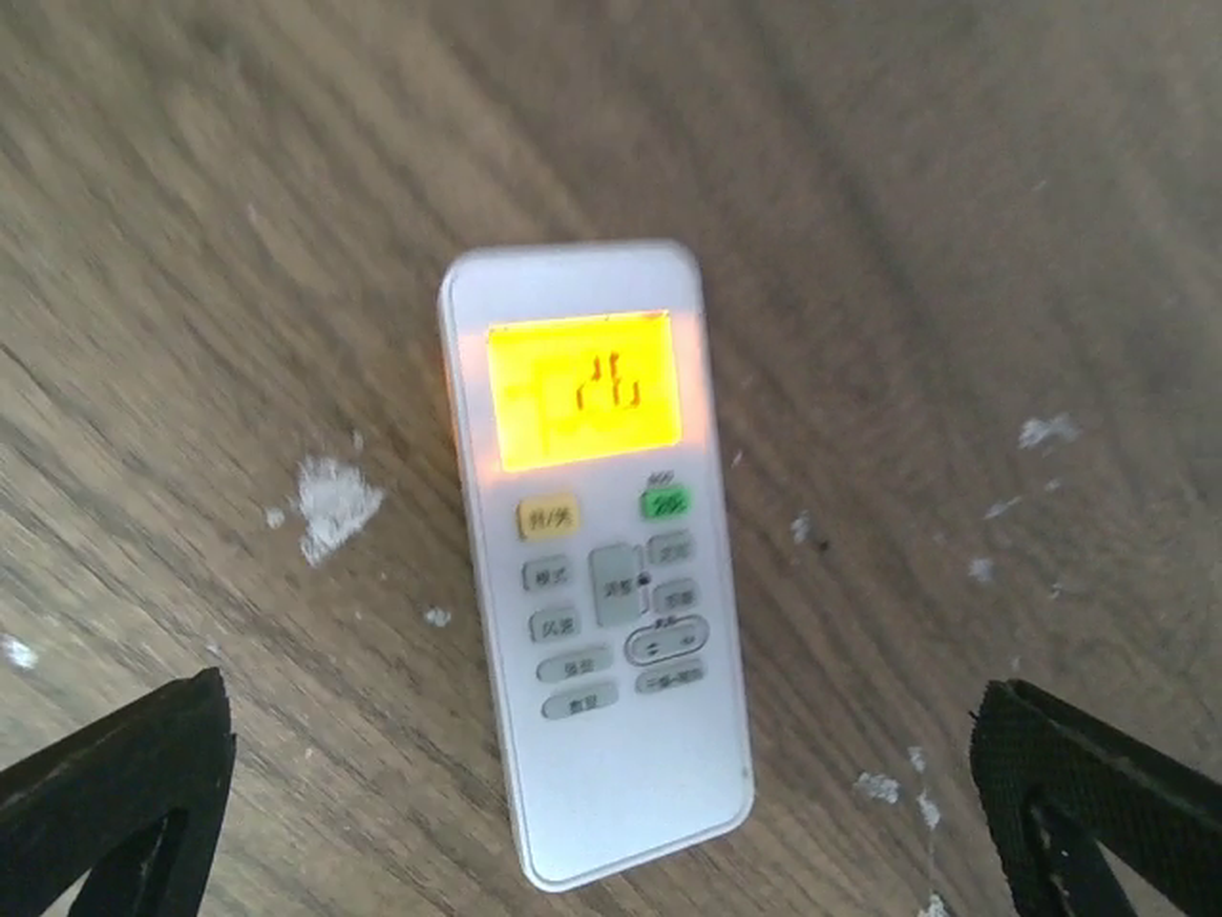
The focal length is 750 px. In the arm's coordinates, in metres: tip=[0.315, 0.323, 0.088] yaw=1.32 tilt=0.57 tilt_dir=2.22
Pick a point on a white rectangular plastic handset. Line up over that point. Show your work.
White rectangular plastic handset: pixel (579, 377)
Spot straight below the gripper: (514, 631)
Gap right in the image ≈ 0.013 m
Gap up in the image ≈ 0.050 m
Image right, in the arm's axes = (cos(yaw), sin(yaw)) = (cos(1.32), sin(1.32)) = (0.248, 0.969)
Image up, in the arm's axes = (-sin(yaw), cos(yaw)) = (-0.969, 0.248)
Move = gap right · image right + gap up · image up = 0.013 · (0.248, 0.969) + 0.050 · (-0.969, 0.248) = (-0.045, 0.025) m
Target = tip + move = (0.315, 0.323) + (-0.045, 0.025) = (0.270, 0.348) m
Distance to move = √((-0.045)² + 0.025²) = 0.051 m
Lined up before the move (within 0.02 m)? 0.051 ≥ 0.02, so no
